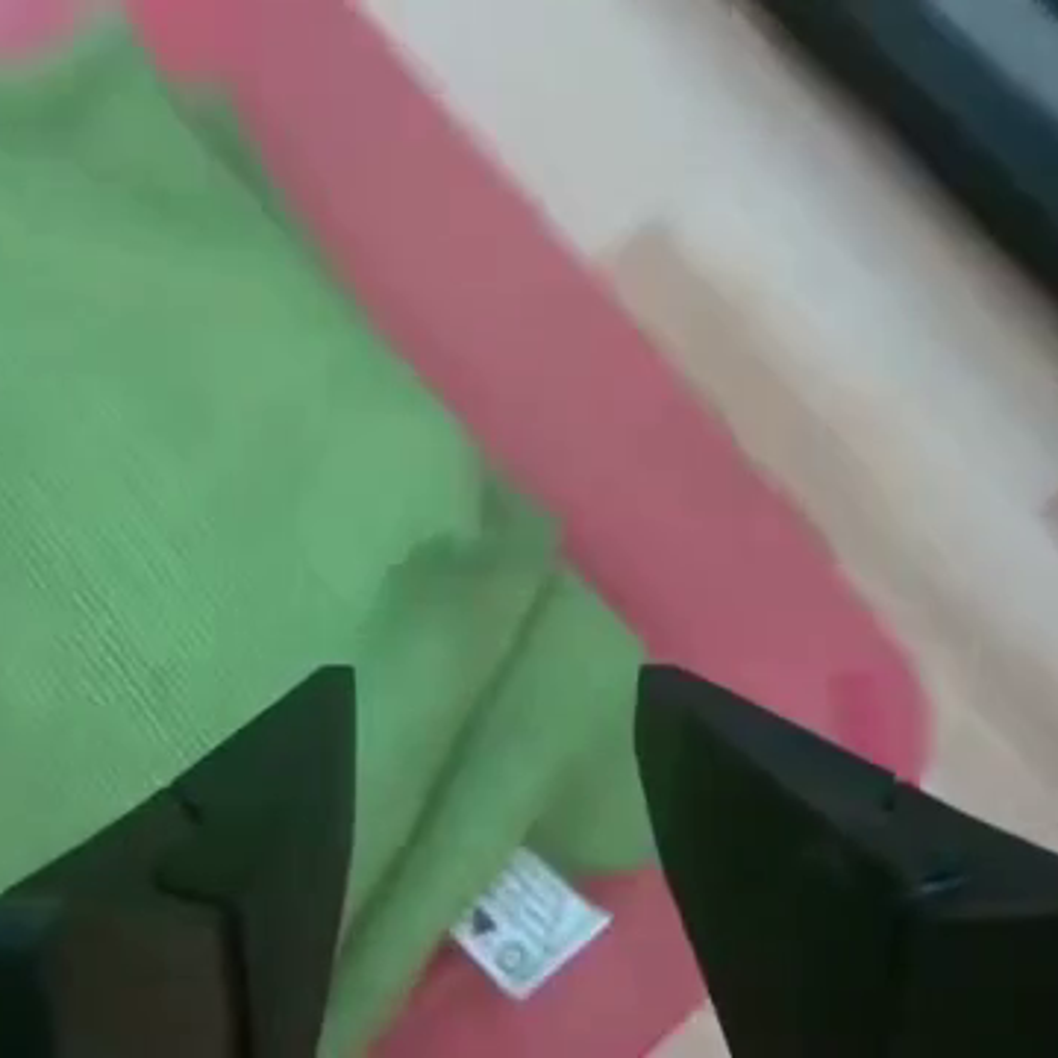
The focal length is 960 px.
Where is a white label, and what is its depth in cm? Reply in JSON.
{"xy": [530, 924], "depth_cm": 17.4}
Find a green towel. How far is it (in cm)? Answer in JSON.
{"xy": [22, 474], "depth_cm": 18.8}
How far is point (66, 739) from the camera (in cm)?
18.1
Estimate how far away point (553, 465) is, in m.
0.22
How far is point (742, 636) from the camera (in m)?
0.21
